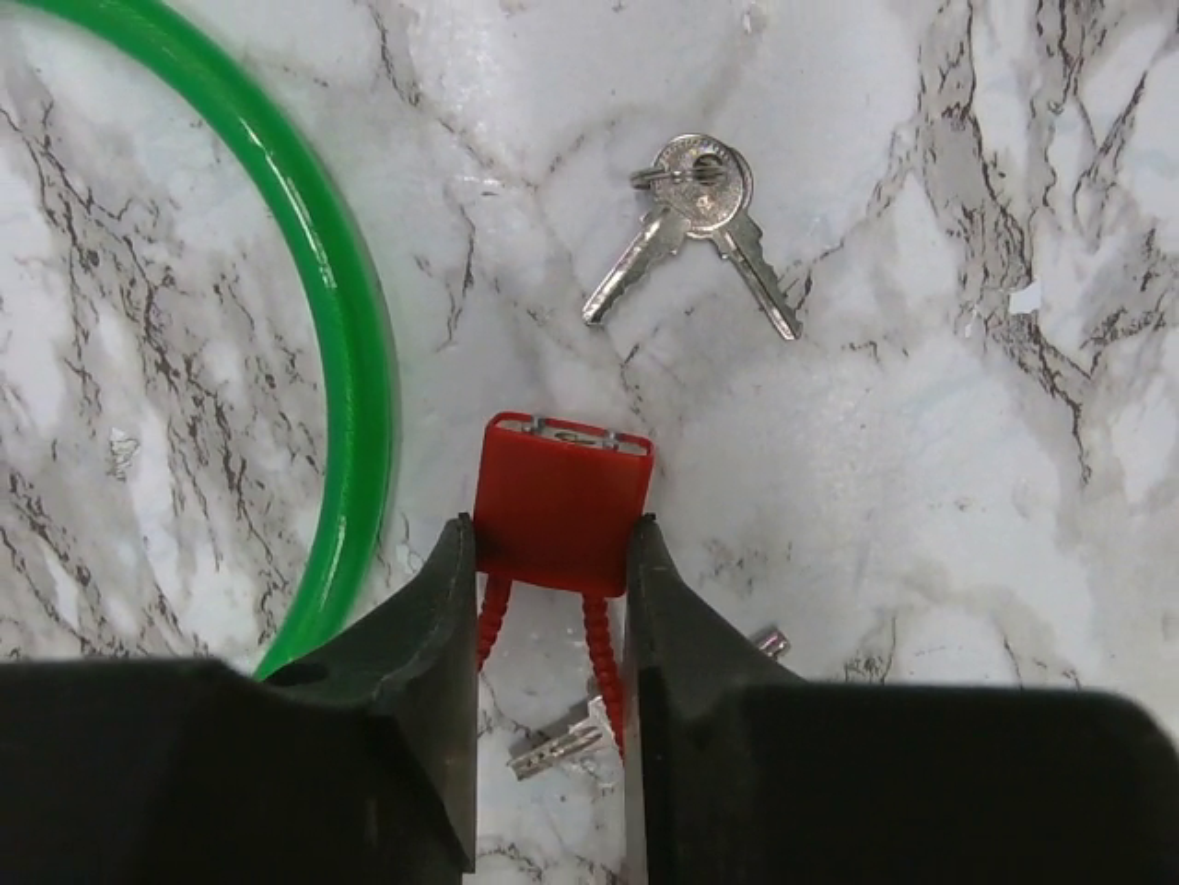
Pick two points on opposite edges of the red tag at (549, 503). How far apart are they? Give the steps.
True span: about 3.1 cm
Endpoints: (477, 488), (636, 521)
Span in the image = sqrt((636 - 477)^2 + (521 - 488)^2) = 162 px
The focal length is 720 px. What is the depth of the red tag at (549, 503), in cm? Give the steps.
Depth = focal length * true span / span in the image = 720 * 3.1 / 162 = 13.8 cm
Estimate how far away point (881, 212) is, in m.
0.150
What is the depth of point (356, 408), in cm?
15.1
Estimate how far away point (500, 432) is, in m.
0.137
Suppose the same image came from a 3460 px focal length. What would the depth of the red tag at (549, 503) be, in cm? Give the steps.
Depth = focal length * true span / span in the image = 3460 * 3.1 / 162 = 66.2 cm
